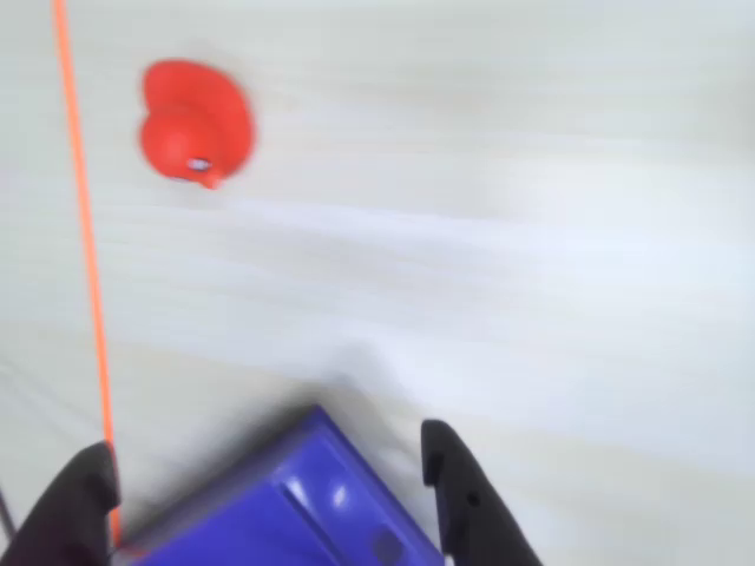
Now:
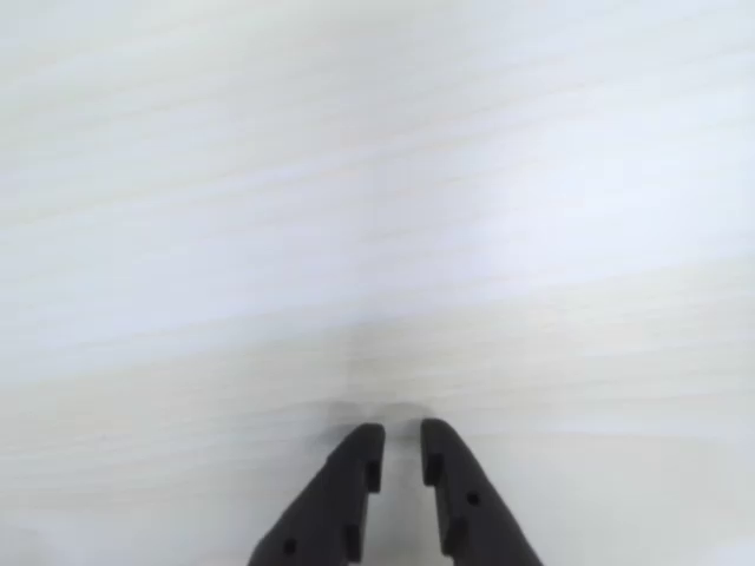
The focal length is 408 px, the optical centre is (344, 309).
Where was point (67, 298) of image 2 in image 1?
[525, 406]
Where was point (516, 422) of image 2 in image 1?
out of view
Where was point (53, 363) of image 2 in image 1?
[495, 442]
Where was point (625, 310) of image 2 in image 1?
out of view
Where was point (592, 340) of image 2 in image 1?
out of view
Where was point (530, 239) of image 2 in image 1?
out of view
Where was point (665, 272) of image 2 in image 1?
out of view
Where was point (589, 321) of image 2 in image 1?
out of view
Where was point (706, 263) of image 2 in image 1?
out of view
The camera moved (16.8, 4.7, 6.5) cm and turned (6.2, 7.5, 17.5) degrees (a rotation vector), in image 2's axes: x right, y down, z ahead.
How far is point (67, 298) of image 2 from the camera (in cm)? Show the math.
In image 1: (525, 406)
Lens distortion: small
Without the rotation = (525, 406) rotated by (-6.2, -7.5, -17.5) degrees = (495, 397)
Parallax in x = 495 − 67 = 428 px
Pixels from centre = 495 − 344 = 151 px
Depth = (focal length × move right − pixels from centre × move ahead) ÷ parallax = (408 × 16.8 − 151 × 6.5) ÷ 428 = (6854.4 − 981.5) ÷ 428 = 5872.9 ÷ 428 = 13.7 cm
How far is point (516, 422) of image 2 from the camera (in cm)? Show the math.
In image 1: out of view, so can't triangulate
Depth ≈ 12.3 cm
